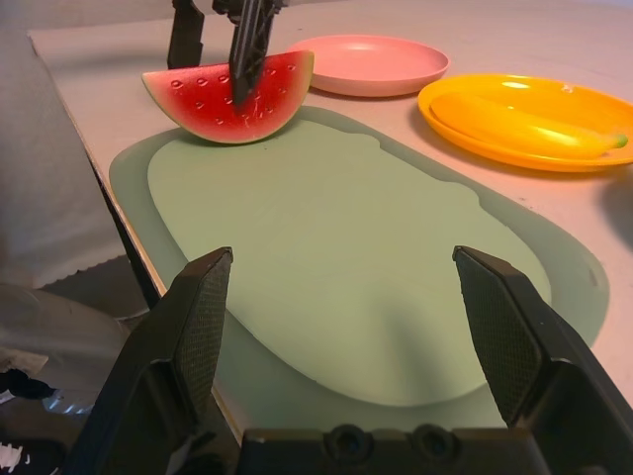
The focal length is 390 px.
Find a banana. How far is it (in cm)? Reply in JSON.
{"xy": [482, 119], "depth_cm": 30.4}
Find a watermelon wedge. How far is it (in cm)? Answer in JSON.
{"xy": [194, 96], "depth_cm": 28.5}
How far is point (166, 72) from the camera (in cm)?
27.1
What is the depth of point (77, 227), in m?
1.011
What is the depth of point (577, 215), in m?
0.251
